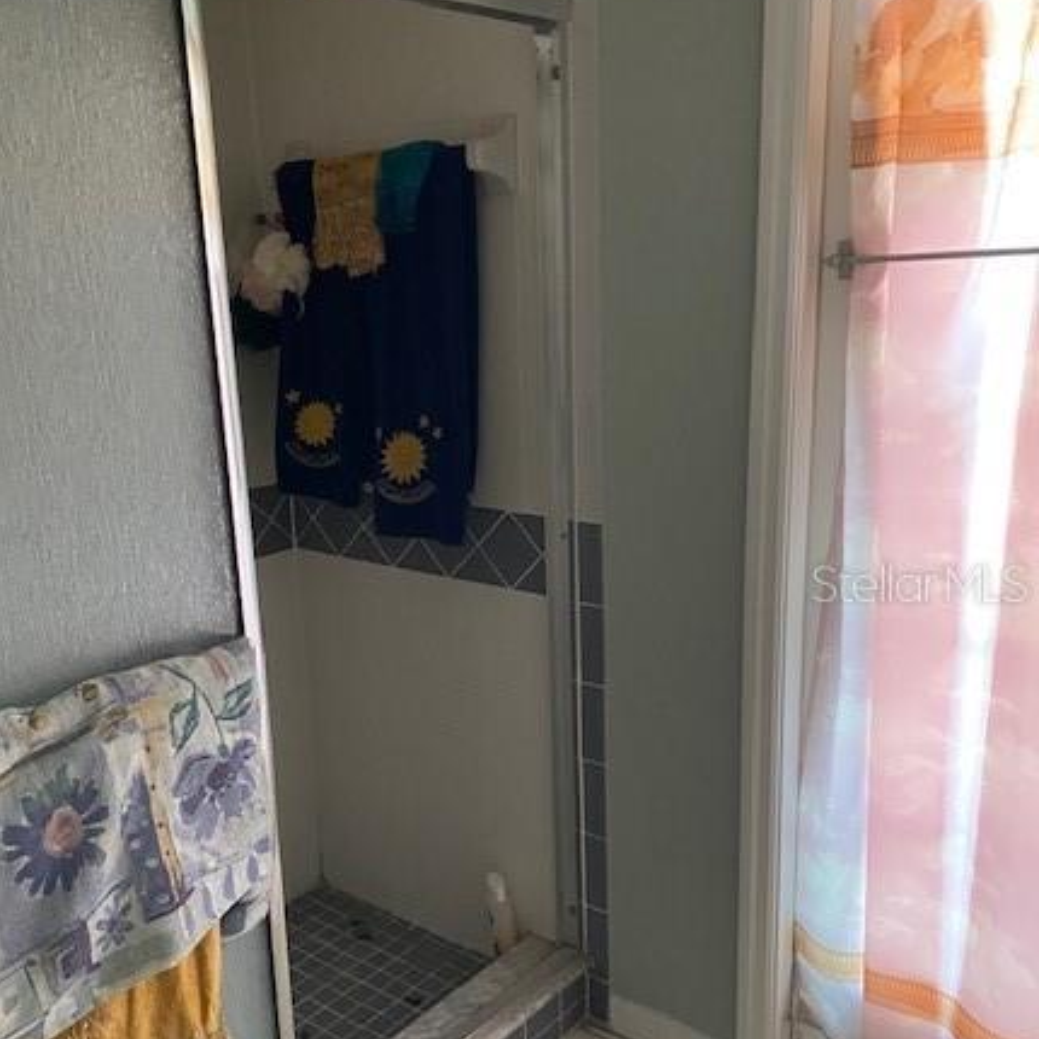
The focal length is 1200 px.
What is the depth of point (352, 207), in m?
2.11
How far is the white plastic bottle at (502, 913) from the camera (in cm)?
229.7
